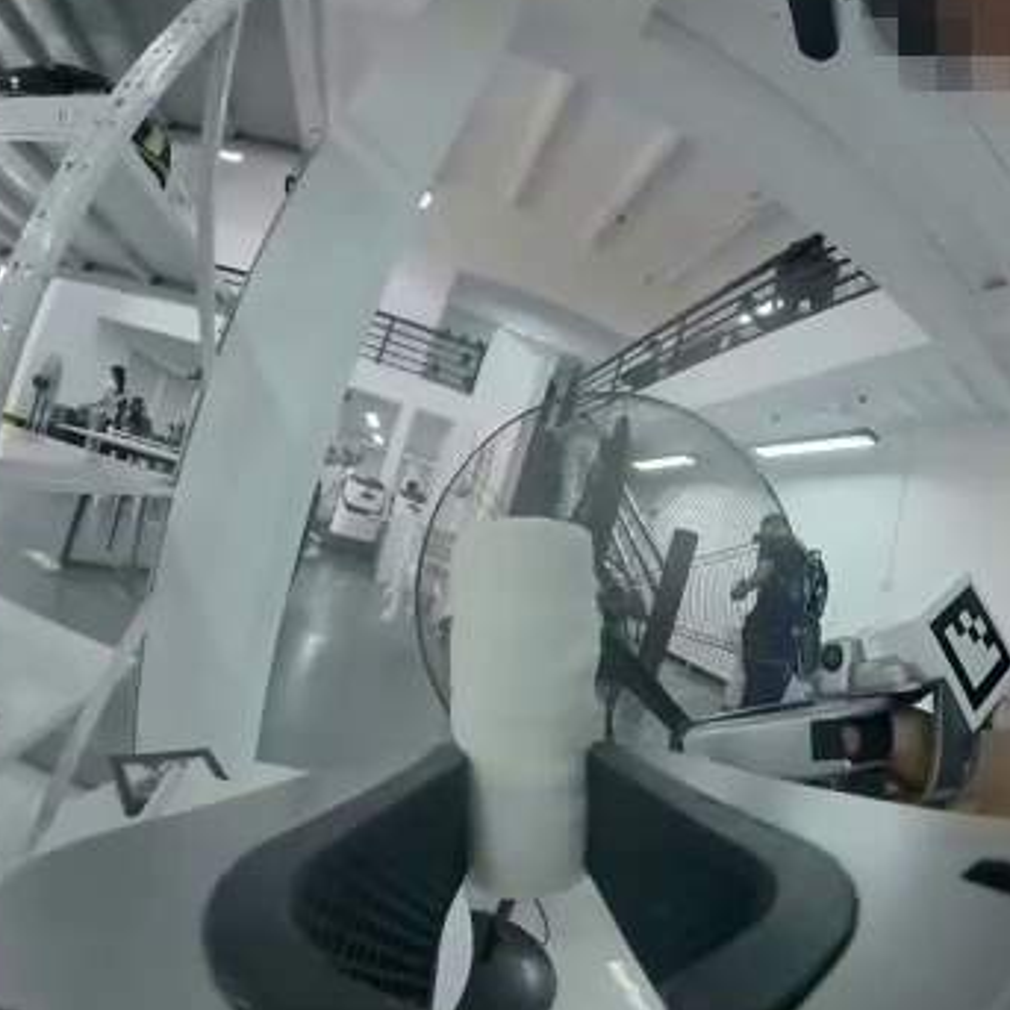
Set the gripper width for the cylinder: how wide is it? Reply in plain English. Width-wise, the cylinder comes in at 3.8cm.
